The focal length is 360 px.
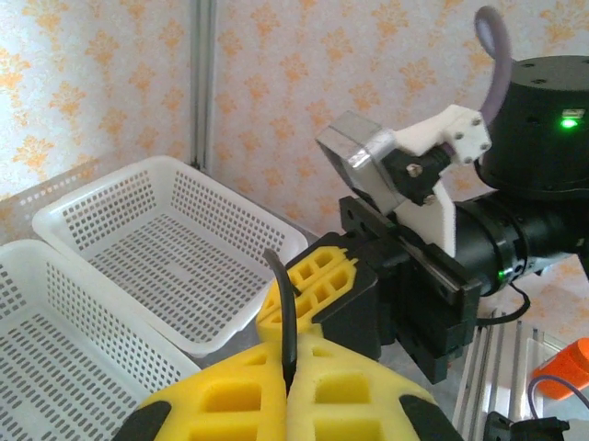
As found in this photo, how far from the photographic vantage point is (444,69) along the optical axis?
53.9cm

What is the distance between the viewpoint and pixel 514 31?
1.559ft

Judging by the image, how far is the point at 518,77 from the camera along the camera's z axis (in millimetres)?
178

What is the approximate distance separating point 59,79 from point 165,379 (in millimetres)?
447

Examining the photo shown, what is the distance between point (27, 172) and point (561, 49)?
0.767 meters

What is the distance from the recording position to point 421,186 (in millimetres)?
160

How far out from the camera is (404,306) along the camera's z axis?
0.637 ft

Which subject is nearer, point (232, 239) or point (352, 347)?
point (352, 347)

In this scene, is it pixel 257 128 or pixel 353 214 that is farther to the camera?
pixel 257 128

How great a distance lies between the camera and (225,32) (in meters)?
0.688

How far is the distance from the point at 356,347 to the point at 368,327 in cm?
1.3

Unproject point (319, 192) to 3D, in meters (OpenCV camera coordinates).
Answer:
(0.064, -0.062, 0.779)

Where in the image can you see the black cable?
(286, 322)

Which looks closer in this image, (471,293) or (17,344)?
(471,293)

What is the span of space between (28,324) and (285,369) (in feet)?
1.886

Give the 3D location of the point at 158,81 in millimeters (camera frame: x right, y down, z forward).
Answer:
(-248, -265, 681)

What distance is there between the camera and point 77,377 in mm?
466

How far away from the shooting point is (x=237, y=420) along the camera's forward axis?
0.193 feet
